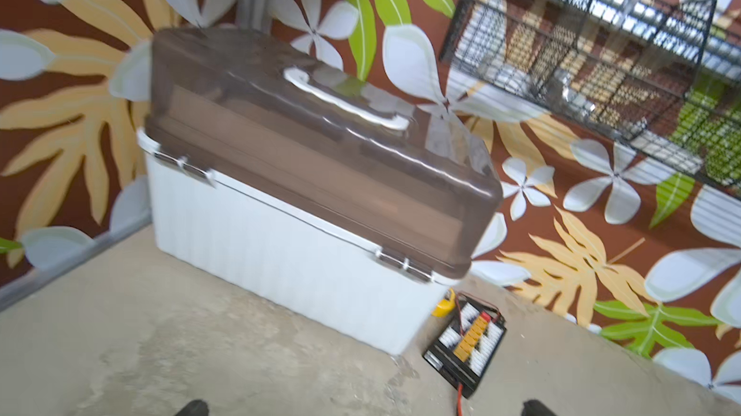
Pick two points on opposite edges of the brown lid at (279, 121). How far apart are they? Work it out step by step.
Physical span ≈ 30.2 cm
Edges: (153, 66), (492, 215)
Span in pixels = √((492 − 153)² + (215 − 66)²) = 370 px
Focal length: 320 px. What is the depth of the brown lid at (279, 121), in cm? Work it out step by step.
Distance = focal length × physical span / span in pixels = 320 × 30.2 / 370 = 26.1 cm
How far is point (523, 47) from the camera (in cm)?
43.4
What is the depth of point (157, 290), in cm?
33.2
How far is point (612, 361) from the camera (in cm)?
52.3
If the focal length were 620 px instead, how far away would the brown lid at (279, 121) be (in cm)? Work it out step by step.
Distance = focal length × physical span / span in pixels = 620 × 30.2 / 370 = 50.6 cm
